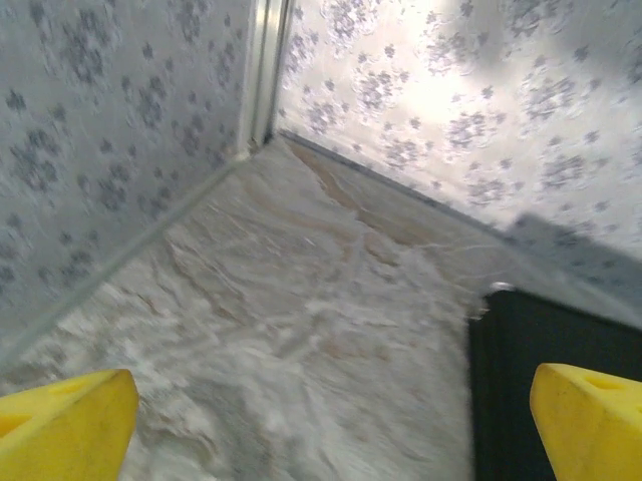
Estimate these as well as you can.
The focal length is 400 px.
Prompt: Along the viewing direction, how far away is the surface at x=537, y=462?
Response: Approx. 0.25 m.

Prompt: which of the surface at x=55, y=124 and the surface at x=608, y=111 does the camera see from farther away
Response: The surface at x=608, y=111.

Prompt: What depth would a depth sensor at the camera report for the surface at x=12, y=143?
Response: Approx. 0.26 m.

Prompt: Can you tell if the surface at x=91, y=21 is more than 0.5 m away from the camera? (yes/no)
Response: No.

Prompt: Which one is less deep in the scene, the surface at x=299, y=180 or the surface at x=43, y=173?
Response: The surface at x=43, y=173.

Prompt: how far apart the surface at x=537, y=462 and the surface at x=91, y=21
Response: Approx. 0.42 m.

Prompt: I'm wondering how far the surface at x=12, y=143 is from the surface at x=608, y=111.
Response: Approx. 0.51 m.

